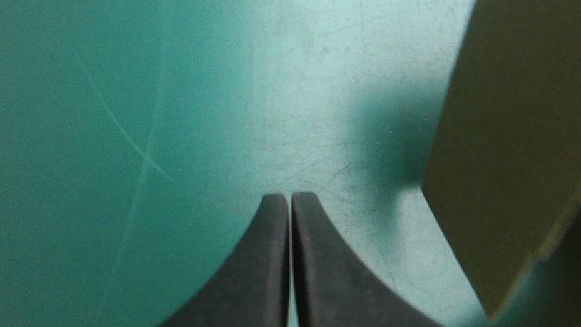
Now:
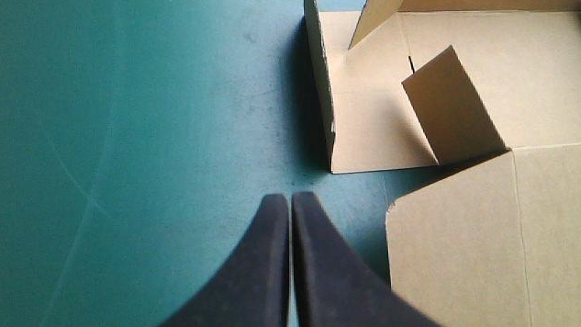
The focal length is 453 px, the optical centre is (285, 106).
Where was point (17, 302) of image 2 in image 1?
[78, 271]
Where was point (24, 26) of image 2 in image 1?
out of view
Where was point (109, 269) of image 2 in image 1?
[173, 236]
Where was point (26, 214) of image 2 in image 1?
[79, 175]
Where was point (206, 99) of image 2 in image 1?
[272, 38]
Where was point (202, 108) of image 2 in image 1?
[267, 50]
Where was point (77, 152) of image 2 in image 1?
[128, 103]
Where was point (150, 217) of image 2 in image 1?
[213, 178]
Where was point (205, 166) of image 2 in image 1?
[272, 120]
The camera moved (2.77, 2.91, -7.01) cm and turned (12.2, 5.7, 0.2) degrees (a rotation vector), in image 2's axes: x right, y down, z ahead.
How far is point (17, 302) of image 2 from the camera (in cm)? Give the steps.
Match in image 1: (78, 271)
Lens distortion: small
Without the rotation = (78, 271) rotated by (-12.2, -5.7, -0.2) degrees = (-7, 406)
Disparity in y = 406 − 302 = 104 px
Pixels from centre = 406 − 106 = 300 px
Depth = (focal length × move down − pixels from centre × move ahead) ÷ disparity = (453 × 2.91 − 300 × (-7.01)) ÷ 104 = (1318.23 − (-2103)) ÷ 104 = 3421.23 ÷ 104 = 32.9 cm
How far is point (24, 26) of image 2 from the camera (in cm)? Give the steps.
Match in image 1: out of view, so can't triangulate
Estimated depth ≈ 42.2 cm
